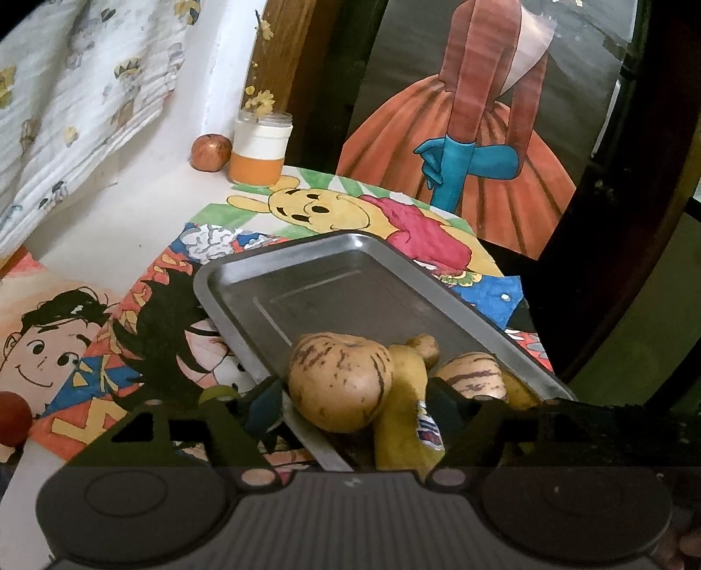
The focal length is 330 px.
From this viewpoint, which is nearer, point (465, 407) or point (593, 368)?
point (465, 407)

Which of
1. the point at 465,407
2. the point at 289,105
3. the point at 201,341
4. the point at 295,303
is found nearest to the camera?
the point at 465,407

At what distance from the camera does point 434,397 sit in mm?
128

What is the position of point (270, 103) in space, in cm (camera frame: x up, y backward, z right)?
(23.2, -31.5, -9.6)

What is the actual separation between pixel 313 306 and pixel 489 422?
0.191 meters

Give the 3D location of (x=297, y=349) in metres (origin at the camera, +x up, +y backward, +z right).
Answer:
(-0.022, -0.159, -0.028)

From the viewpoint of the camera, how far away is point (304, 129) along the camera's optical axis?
0.646 metres

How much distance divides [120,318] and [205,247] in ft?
0.382

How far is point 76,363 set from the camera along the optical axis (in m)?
0.147

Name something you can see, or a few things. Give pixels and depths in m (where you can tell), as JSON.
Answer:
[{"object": "metal tray", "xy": [333, 281], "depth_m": 0.289}, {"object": "white table", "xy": [132, 188], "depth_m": 0.323}, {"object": "small reddish fruit", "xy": [211, 151], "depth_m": 0.414}, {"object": "striped melon", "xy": [340, 382], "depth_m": 0.142}, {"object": "orange skirt", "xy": [490, 201], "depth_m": 0.724}, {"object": "sticker", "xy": [429, 432]}]

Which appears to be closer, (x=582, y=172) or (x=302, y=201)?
(x=302, y=201)

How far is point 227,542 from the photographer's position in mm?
38

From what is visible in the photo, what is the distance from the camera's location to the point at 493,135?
0.625 m

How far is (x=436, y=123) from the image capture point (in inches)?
24.71

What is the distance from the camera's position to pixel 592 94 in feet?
1.670

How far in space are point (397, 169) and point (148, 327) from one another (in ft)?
2.151

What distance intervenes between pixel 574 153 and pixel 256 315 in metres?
0.831

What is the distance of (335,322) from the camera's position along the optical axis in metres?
0.249
